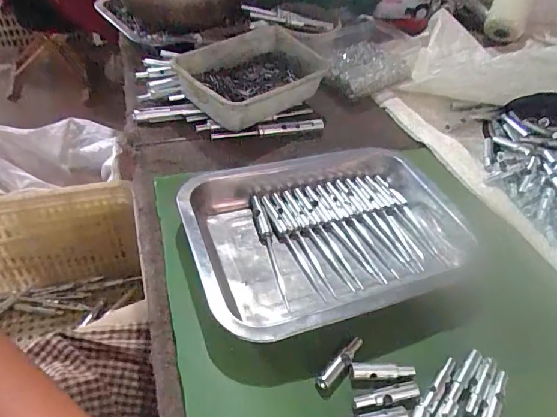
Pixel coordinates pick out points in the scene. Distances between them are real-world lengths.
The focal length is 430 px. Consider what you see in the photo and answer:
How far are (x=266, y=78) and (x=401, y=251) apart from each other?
320 mm

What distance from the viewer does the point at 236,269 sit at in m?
0.39

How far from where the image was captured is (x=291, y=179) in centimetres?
46.8

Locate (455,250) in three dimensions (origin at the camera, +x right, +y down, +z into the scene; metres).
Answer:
(0.170, 0.040, 0.410)

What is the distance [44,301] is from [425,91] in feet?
2.96

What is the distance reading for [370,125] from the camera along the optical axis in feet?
1.91

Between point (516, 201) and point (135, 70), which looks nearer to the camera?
point (516, 201)

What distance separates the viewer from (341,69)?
63.4 cm

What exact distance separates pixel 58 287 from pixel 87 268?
7.7 cm

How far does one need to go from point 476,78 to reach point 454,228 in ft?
0.80

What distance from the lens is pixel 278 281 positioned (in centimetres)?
38.1

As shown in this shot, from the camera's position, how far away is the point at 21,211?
2.782 ft

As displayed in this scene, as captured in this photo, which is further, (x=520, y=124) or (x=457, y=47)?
(x=457, y=47)

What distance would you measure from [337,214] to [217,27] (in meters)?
0.38

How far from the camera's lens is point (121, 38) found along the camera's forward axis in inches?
25.79

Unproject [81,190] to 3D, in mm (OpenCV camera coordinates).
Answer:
(-395, -37, 855)

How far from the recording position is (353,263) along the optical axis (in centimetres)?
40.2

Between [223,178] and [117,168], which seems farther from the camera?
[117,168]

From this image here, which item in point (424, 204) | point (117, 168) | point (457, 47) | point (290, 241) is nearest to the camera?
point (290, 241)

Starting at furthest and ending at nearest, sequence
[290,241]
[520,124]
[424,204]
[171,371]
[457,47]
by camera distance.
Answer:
[457,47]
[520,124]
[424,204]
[290,241]
[171,371]

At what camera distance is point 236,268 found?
1.265 feet

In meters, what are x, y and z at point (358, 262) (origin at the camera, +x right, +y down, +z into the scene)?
(0.076, 0.051, 0.406)

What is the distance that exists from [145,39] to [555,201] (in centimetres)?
57.7
